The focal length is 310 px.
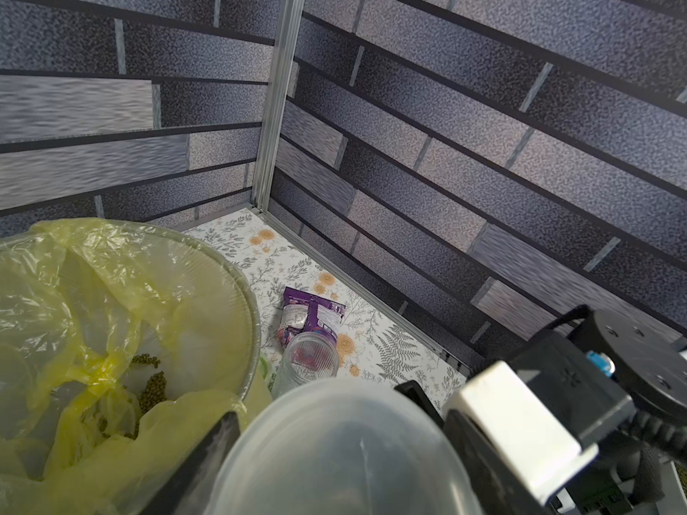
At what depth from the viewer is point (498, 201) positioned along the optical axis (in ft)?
1.917

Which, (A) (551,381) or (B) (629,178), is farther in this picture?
(B) (629,178)

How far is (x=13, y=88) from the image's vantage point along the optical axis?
39.1 cm

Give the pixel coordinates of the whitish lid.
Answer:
(350, 455)

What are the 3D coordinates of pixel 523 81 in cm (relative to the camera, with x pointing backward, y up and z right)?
(-49.7, 26.7, 29.0)

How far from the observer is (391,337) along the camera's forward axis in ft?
2.231

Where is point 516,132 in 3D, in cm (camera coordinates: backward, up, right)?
(-52.8, 20.1, 29.6)

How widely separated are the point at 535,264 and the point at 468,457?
614 millimetres

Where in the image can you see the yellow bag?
[37, 309]

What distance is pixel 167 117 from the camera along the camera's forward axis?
0.581 metres

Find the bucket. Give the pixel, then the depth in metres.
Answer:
(249, 318), 0.274 metres

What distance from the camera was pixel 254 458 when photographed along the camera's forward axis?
0.079 metres

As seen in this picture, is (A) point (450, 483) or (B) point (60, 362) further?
(B) point (60, 362)

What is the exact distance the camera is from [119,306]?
29.8cm

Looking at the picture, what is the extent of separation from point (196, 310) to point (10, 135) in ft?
1.265

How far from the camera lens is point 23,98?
0.405 metres

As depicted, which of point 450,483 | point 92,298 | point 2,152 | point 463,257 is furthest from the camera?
point 463,257

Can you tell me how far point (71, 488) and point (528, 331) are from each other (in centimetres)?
71.5

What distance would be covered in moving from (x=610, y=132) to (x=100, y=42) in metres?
0.770

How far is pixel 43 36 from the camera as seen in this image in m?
0.389
